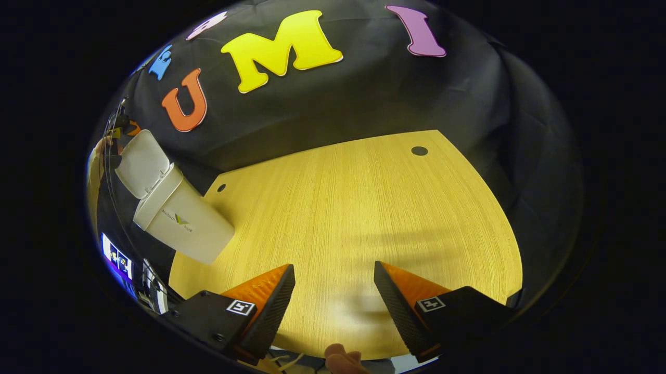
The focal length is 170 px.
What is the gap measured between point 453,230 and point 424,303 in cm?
29.9

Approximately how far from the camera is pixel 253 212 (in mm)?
491

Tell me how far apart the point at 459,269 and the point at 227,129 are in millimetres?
892

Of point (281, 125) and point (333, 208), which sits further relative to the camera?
point (281, 125)

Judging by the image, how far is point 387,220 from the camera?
14.03 inches

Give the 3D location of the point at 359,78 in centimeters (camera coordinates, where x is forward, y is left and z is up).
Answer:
(41.2, -8.2, 40.9)

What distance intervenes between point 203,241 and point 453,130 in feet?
3.284

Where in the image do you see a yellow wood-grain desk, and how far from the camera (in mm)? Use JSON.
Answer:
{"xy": [364, 218], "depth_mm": 376}

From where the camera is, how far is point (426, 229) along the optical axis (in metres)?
0.310

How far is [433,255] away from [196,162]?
109.5 centimetres

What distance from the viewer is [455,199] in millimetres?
332

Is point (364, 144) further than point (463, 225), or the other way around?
point (364, 144)

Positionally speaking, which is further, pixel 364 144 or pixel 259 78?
pixel 364 144

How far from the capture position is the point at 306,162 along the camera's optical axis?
0.618m

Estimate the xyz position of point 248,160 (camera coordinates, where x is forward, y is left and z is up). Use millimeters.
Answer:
(699, 400, 164)

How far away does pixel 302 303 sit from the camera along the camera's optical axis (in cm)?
26.0

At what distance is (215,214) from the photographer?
38.4 cm

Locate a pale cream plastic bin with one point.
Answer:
(182, 229)

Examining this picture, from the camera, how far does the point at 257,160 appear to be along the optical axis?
0.704 metres
